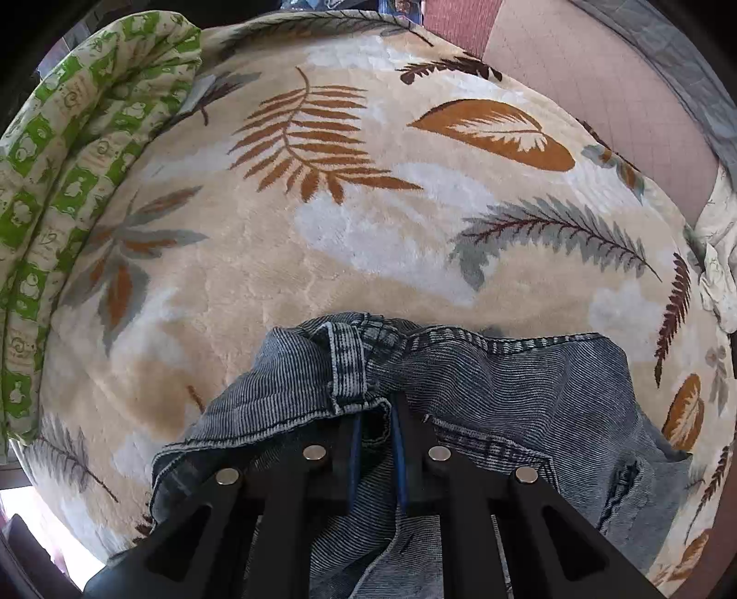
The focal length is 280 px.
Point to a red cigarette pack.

I don't see any red cigarette pack in this image.

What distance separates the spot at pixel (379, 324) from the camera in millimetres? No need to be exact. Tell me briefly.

Somewhere near 129 millimeters.

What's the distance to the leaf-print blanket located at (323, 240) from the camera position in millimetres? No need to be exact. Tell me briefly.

162 millimeters.

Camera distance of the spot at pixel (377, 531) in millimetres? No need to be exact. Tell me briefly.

Around 87 millimeters.

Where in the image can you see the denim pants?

(507, 396)

